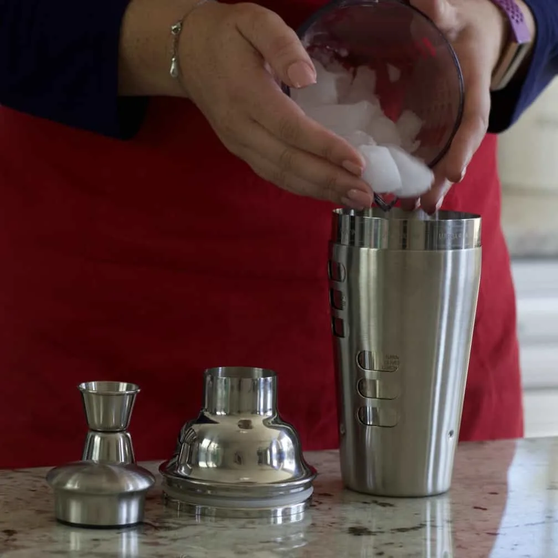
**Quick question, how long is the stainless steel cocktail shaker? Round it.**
7 in

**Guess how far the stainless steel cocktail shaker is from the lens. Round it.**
40 in

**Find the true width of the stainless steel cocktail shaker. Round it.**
3 in

